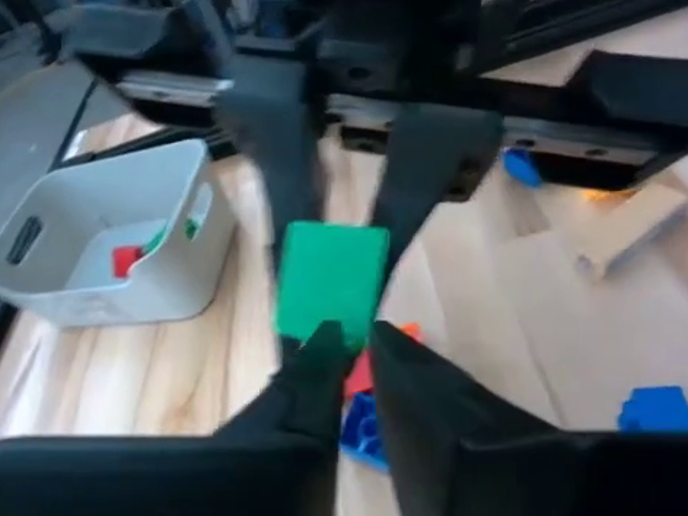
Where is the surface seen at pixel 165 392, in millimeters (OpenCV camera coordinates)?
(-133, 100, 340)

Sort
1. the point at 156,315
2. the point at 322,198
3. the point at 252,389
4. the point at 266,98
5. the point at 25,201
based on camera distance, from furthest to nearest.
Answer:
1. the point at 25,201
2. the point at 156,315
3. the point at 252,389
4. the point at 322,198
5. the point at 266,98

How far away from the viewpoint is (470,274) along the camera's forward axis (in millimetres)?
335

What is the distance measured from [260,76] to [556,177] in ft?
0.363

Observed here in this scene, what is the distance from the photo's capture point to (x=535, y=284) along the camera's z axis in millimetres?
316

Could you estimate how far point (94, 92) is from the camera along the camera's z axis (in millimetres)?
3038

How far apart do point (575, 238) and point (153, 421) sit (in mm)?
320

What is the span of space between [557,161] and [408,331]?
161 millimetres

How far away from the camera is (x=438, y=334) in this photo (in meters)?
0.312

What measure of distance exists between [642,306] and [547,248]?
6.7cm

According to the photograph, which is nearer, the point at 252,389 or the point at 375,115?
the point at 375,115

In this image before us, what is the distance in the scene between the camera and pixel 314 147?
0.139 m

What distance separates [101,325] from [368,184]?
0.268m

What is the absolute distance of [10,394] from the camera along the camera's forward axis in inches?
15.04

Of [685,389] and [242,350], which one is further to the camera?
[242,350]

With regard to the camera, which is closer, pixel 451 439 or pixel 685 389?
pixel 451 439

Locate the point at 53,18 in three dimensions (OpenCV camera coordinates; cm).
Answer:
(-241.9, -199.6, 374.0)

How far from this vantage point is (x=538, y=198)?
0.362m

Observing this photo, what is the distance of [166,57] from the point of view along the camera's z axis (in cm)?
14.1

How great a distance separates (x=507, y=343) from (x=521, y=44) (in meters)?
0.320

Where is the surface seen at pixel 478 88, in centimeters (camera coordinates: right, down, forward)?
(3.9, -4.9, 14.0)

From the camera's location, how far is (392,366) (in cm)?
8.3

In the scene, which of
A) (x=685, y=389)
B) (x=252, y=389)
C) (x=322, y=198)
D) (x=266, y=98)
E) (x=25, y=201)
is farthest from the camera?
(x=25, y=201)
